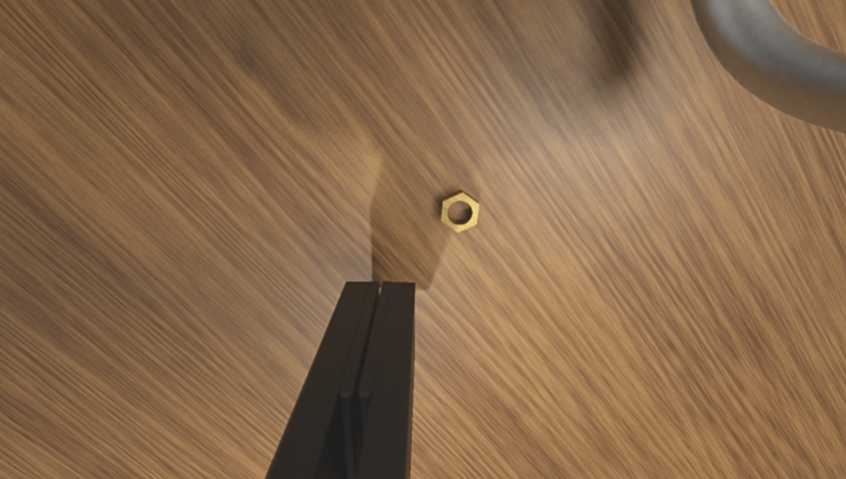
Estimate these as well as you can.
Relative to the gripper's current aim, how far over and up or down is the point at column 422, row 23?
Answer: That's 1.0 cm right and 7.0 cm up.
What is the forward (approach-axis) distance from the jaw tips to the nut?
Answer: The nut is 1.7 cm ahead.
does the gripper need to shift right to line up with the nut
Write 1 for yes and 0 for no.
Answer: 1
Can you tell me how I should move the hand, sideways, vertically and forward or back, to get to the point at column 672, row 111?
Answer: Shift 7.4 cm right, 5.0 cm up and 2.0 cm forward.
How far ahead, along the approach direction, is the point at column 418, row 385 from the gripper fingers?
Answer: Roughly 1.9 cm ahead of the tips.
